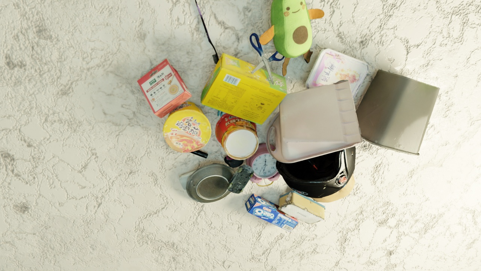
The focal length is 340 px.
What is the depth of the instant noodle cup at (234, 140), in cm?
108.6
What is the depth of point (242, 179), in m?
1.14
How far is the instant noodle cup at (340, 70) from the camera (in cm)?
107.3
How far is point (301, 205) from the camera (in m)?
1.24
